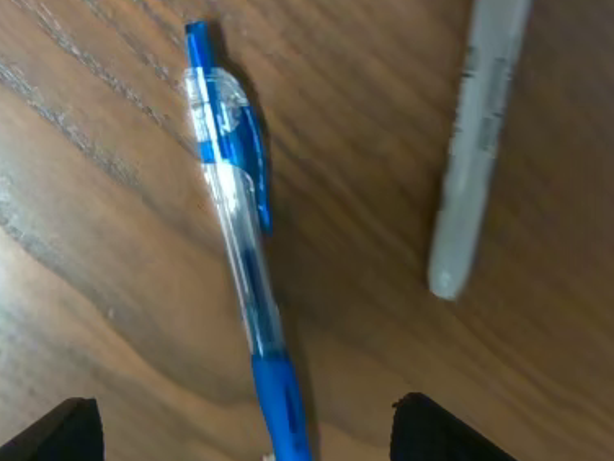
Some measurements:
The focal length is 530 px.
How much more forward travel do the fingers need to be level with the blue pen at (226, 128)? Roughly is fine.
6 centimeters
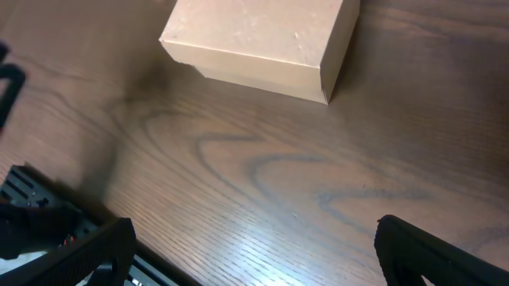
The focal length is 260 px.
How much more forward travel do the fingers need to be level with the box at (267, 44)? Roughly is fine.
19 centimeters
